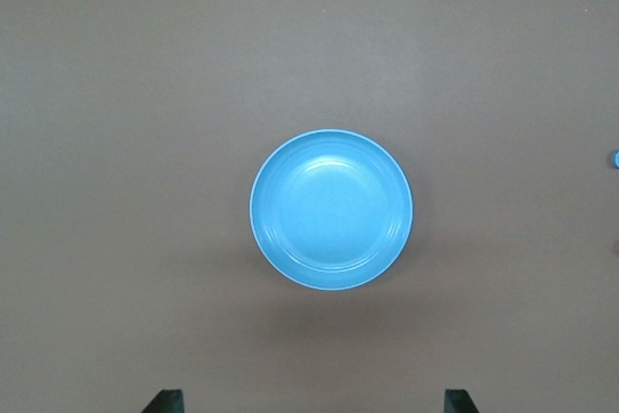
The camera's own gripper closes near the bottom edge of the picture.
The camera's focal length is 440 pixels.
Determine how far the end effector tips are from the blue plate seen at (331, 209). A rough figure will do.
Approx. 40cm
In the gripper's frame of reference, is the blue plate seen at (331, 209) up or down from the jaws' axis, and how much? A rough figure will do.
Up by 6cm
